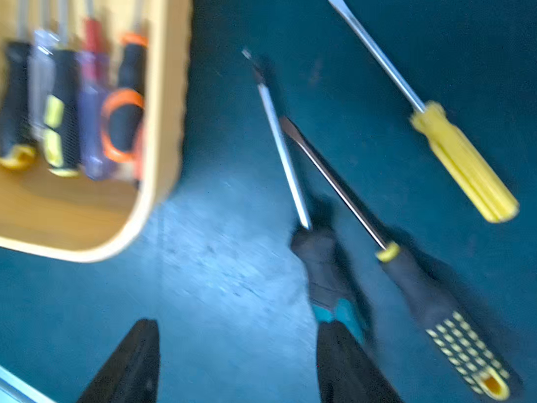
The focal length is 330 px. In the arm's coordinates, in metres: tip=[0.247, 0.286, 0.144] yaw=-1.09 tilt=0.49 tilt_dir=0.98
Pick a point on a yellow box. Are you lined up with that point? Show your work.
Yellow box: pixel (38, 213)
Going straight down, the gripper lands at: (279, 228)
Offset right in the picture ~ -0.162 m
Offset up in the picture ~ 0.008 m
Picture right, in the arm's axes = (cos(yaw), sin(yaw)) = (cos(-1.09), sin(-1.09)) = (0.462, -0.887)
Picture up, in the arm's axes = (-sin(yaw), cos(yaw)) = (0.887, 0.462)
Move = offset right * picture right + offset up * picture up = -0.162 * (0.462, -0.887) + 0.008 * (0.887, 0.462) = (-0.068, 0.147) m
Target = tip + move = (0.247, 0.286) + (-0.068, 0.147) = (0.179, 0.433) m
Length of the move = sqrt((-0.068)**2 + 0.147**2) = 0.162 m
Lined up (within 0.02 m)? 0.162 >= 0.02, so no
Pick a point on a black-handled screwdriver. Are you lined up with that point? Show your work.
Black-handled screwdriver: pixel (15, 137)
Going straight down, the gripper lands at: (279, 228)
Offset right in the picture ~ -0.190 m
Offset up in the picture ~ 0.056 m
Picture right, in the arm's axes = (cos(yaw), sin(yaw)) = (cos(-1.09), sin(-1.09)) = (0.462, -0.887)
Picture up, in the arm's axes = (-sin(yaw), cos(yaw)) = (0.887, 0.462)
Move = offset right * picture right + offset up * picture up = -0.190 * (0.462, -0.887) + 0.056 * (0.887, 0.462) = (-0.038, 0.194) m
Target = tip + move = (0.247, 0.286) + (-0.038, 0.194) = (0.209, 0.480) m
Length of the move = sqrt((-0.038)**2 + 0.194**2) = 0.198 m
Lined up (within 0.02 m)? 0.198 >= 0.02, so no
